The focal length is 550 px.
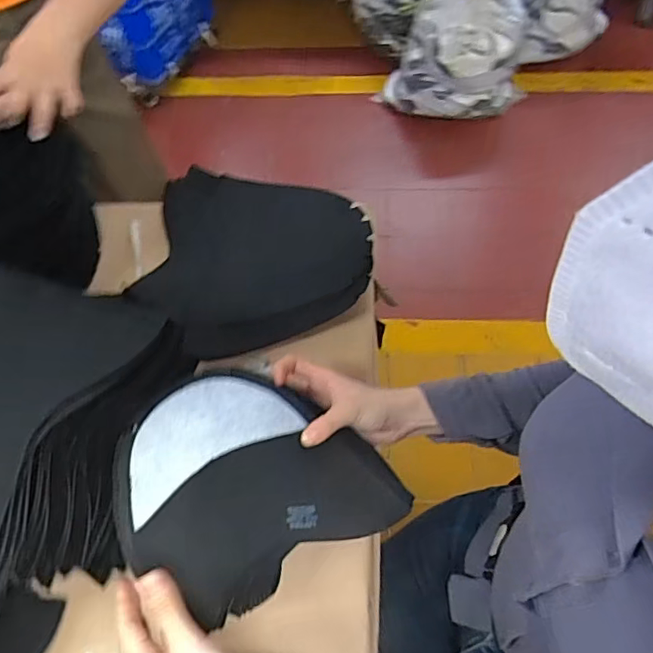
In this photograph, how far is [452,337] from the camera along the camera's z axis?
1.435 m

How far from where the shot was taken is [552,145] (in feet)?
5.643

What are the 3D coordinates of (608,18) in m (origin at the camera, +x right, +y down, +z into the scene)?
(0.981, -1.073, 1.919)

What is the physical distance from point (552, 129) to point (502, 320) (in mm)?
727

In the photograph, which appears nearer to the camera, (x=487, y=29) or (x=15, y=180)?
(x=15, y=180)

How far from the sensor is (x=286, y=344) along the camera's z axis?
2.050 feet

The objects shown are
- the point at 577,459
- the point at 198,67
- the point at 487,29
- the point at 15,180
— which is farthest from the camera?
the point at 198,67

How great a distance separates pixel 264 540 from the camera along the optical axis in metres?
0.443

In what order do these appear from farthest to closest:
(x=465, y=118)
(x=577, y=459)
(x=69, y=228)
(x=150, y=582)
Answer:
(x=465, y=118) → (x=69, y=228) → (x=150, y=582) → (x=577, y=459)

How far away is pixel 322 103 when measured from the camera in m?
1.935

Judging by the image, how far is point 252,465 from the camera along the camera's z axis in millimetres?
475

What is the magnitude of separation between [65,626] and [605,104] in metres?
1.979

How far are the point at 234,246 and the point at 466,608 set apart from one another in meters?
0.464

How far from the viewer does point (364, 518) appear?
0.460 m

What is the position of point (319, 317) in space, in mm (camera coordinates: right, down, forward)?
(-8, -10, 618)

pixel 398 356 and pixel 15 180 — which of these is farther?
pixel 398 356

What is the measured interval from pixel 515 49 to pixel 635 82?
0.487 m

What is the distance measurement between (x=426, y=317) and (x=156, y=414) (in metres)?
1.047

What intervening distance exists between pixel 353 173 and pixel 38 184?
1346 millimetres

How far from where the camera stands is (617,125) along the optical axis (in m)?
1.727

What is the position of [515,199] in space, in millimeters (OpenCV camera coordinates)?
(556, -373, 1625)

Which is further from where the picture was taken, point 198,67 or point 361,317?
point 198,67

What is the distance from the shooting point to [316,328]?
0.628 m
